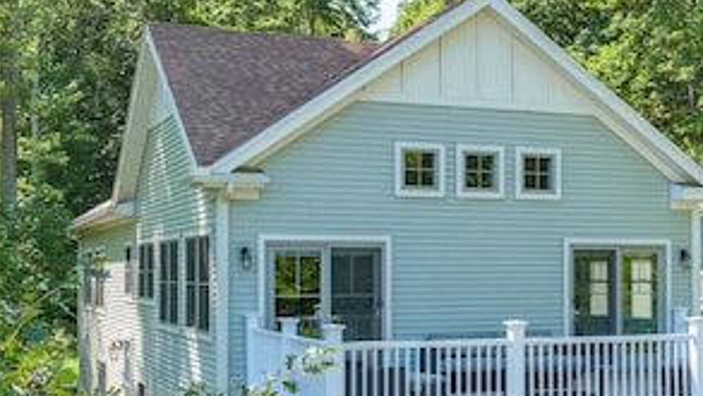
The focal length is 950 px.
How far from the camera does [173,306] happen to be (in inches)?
544

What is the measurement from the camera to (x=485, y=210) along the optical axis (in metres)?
12.2

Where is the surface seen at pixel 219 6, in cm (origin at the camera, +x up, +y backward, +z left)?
(642, -3280, 442)

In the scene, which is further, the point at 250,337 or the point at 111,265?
the point at 111,265

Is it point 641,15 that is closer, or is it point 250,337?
point 250,337

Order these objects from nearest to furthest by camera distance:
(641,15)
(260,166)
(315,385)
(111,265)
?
1. (315,385)
2. (260,166)
3. (111,265)
4. (641,15)

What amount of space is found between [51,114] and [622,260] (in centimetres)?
1699

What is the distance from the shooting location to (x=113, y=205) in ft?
56.0

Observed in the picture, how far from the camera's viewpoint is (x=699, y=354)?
1000 centimetres

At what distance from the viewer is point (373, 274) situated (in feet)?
38.6

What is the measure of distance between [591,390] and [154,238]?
7.70m

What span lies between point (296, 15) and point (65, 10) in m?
7.29

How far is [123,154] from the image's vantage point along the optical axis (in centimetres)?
1629

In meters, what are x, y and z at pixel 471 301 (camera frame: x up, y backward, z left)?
(-1.32, -12.07, -1.54)

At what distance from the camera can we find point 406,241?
11.9 metres

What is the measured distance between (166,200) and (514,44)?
542 cm

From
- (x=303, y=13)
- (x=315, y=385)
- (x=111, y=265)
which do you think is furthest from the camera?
(x=303, y=13)

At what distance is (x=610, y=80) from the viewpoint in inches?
1594

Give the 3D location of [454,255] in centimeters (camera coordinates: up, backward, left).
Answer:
(-74, -1202, -131)

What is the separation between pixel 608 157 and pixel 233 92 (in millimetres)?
5180

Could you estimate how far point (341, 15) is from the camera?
109 ft

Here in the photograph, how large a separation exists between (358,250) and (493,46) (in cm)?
316

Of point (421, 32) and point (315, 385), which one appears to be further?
point (421, 32)
